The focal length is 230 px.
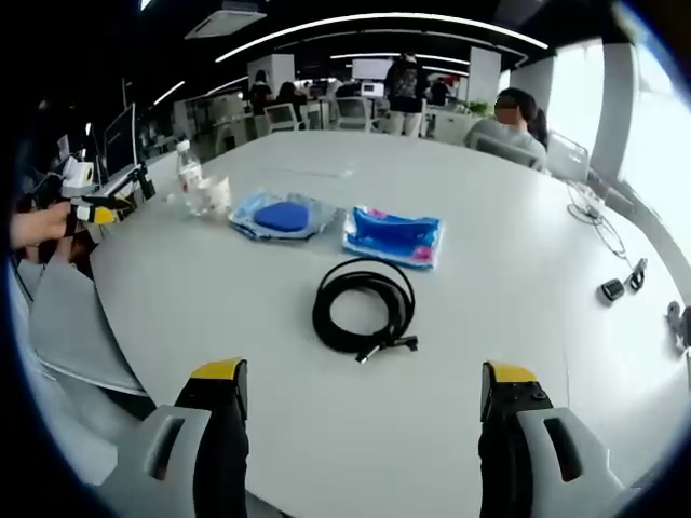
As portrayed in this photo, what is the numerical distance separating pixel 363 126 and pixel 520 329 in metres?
2.881

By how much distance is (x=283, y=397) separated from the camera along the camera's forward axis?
175 millimetres

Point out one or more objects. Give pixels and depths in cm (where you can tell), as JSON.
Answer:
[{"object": "blue-and-pink packet", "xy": [392, 235], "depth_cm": 32.4}, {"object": "cable", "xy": [364, 309]}]

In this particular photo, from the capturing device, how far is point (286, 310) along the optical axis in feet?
0.812

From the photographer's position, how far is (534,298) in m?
0.253

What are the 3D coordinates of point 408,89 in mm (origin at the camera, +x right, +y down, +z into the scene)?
(544, -1977, 1985)

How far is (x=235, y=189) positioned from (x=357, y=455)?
0.605m

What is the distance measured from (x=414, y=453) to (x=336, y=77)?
403.7 centimetres

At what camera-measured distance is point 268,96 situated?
2.517 m

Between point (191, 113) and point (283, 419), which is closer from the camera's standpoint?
point (283, 419)

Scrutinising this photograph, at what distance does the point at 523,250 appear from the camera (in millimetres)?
329

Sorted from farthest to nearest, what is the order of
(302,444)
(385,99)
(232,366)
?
1. (385,99)
2. (302,444)
3. (232,366)

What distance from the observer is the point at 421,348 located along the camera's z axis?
0.214 meters

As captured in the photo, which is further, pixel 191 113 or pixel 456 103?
pixel 456 103

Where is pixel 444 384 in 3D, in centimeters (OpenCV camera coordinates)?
(7.9, 11.4, 18.4)

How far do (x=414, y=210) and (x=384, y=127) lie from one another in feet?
9.130

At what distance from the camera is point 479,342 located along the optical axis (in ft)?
0.700

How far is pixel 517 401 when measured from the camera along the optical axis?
0.062 metres
